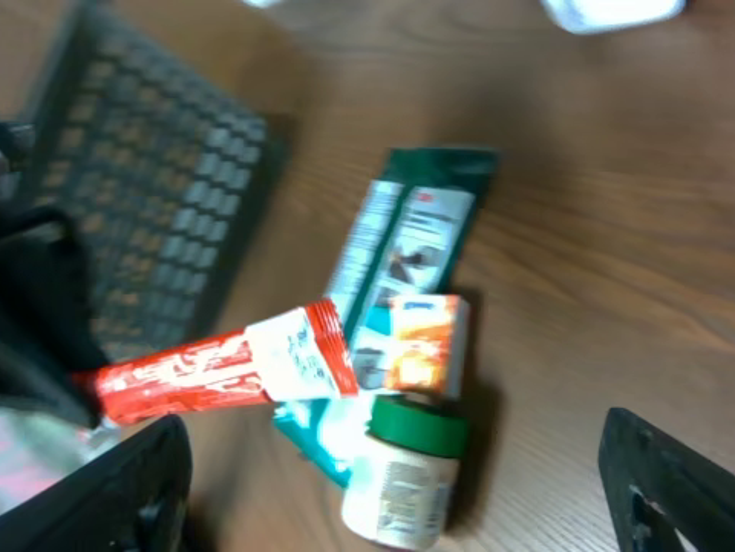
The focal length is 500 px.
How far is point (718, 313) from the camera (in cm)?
26.0
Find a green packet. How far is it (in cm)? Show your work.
Location: (401, 247)
Edge pixels: (313, 460), (445, 148)
Size in pixels = √((445 − 313)² + (460 − 148)²) = 339 px
Real size ≈ 30.1 cm
Depth = focal length × real size / size in pixels = 500 × 30.1 / 339 = 44.4 cm
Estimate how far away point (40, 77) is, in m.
0.459
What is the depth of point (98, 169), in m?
0.517
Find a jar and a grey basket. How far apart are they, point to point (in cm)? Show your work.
Jar: pixel (412, 445), depth ≈ 30.6 cm
Grey basket: pixel (156, 158), depth ≈ 55.3 cm
Gap across the image ≈ 35.9 cm
Depth gap = 55.3 − 30.6 = 24.7 cm
Total distance = √(gap across the image² + depth gap²) = √(35.9² + 24.7²) = 43.6 cm
